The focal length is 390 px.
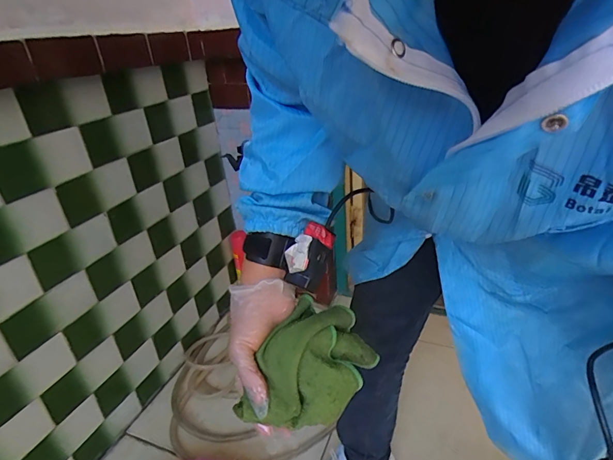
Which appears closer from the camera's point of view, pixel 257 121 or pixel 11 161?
pixel 257 121

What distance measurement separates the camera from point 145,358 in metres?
1.123

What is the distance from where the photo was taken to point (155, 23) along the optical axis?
1104 millimetres

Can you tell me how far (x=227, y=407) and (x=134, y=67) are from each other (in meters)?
0.967

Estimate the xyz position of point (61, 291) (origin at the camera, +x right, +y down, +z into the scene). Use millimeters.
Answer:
(-543, 136, 861)

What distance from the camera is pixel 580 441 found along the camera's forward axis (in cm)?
45.6

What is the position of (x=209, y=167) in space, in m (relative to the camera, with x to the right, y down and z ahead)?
(-0.336, -0.216, 1.339)

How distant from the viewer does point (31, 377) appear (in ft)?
2.668

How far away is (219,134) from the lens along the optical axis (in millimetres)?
1371

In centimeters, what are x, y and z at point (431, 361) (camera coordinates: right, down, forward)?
(35.1, 36.8, 108.7)

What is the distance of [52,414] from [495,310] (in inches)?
37.44

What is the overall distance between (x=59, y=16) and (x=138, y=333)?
771 millimetres

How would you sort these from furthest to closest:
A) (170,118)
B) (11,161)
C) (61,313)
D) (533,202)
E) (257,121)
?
(170,118) → (61,313) → (11,161) → (257,121) → (533,202)

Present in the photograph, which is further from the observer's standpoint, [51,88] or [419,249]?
[51,88]

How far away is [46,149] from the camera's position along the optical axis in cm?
84.5

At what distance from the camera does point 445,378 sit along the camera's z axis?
3.492 feet

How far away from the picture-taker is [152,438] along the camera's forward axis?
1.112m

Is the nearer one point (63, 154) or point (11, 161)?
point (11, 161)

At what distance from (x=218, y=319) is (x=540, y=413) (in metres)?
1.026

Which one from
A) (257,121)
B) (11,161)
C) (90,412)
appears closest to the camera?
(257,121)

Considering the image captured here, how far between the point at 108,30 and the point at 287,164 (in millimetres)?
783

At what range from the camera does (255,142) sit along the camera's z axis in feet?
1.306

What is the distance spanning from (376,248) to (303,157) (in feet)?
0.866
